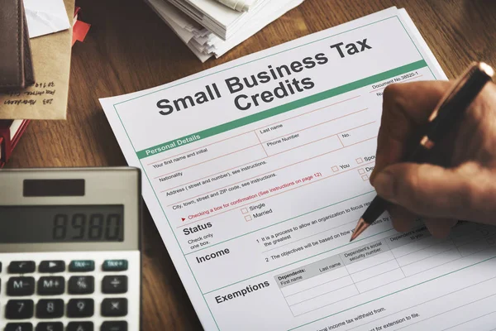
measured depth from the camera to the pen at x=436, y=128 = 0.506 m.
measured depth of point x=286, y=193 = 0.585 m.
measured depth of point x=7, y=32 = 0.550 m.
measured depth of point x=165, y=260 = 0.570 m.
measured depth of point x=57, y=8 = 0.598 m.
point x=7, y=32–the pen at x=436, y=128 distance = 0.266 m.
